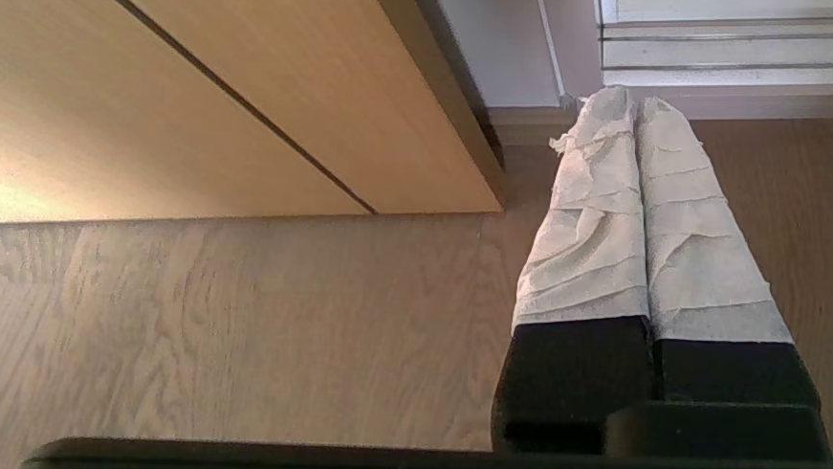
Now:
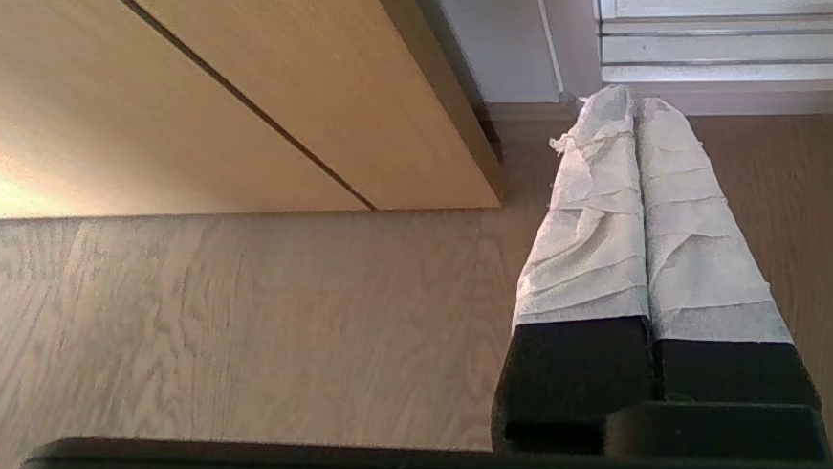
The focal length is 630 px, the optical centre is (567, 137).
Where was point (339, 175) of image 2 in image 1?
[340, 180]
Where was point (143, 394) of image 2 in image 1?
[144, 398]
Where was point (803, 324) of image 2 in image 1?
[805, 330]
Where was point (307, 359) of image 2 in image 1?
[308, 363]
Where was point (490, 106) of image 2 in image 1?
[491, 111]
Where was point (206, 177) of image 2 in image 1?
[207, 181]
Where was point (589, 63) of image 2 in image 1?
[590, 67]
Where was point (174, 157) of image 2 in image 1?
[176, 161]
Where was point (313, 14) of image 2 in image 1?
[315, 20]
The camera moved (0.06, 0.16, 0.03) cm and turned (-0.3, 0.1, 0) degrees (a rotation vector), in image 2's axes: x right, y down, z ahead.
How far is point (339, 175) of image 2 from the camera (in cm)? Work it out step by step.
In image 1: (340, 180)
Lens distortion: small
Without the rotation = (340, 180) rotated by (0.3, -0.1, 0) degrees = (339, 177)
Parallax in y = 177 - 175 = 2 px, too small to triangulate
Depth by eye ≈ 63.8 cm
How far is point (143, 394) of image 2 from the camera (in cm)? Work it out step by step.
In image 1: (144, 398)
Lens distortion: small
Without the rotation = (144, 398) rotated by (0.3, -0.1, 0) degrees = (143, 394)
Parallax in x = 143 - 143 = 0 px, too small to triangulate
Depth by eye ≈ 67.2 cm
